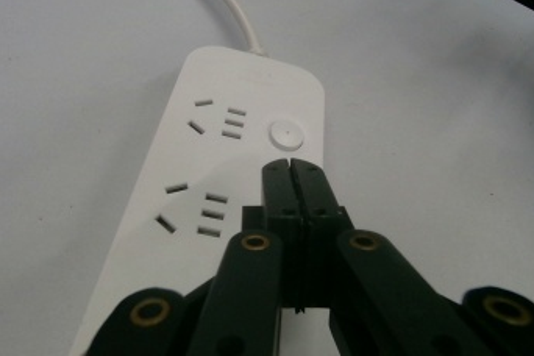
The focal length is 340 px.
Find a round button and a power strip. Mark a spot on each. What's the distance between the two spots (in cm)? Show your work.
Round button: at (284, 133), depth ≈ 14.0 cm
Power strip: at (241, 121), depth ≈ 14.0 cm
Gap in the image plane ≈ 1.9 cm
Depth gap = 14.0 - 14.0 = 0.0 cm
Total distance = √(gap in the image plane² + depth gap²) = √(1.9² + 0.0²) = 1.9 cm
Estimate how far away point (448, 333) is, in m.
0.049
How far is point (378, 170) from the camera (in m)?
0.181
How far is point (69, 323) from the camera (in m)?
0.116
